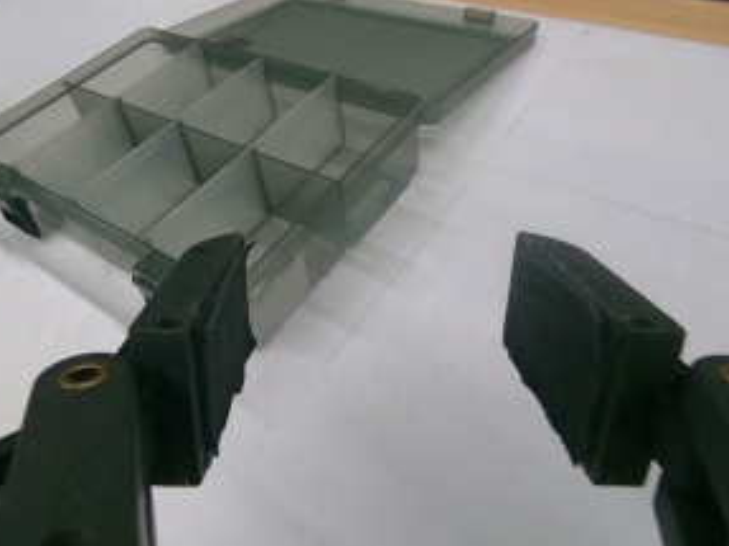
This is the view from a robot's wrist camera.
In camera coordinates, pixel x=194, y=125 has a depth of 10.4 in.
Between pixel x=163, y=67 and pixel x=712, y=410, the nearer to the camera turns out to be pixel x=712, y=410.
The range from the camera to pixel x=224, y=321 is 3.3 in.
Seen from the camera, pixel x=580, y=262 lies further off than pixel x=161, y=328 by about 0.8 in.
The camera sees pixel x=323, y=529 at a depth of 6.8 in.
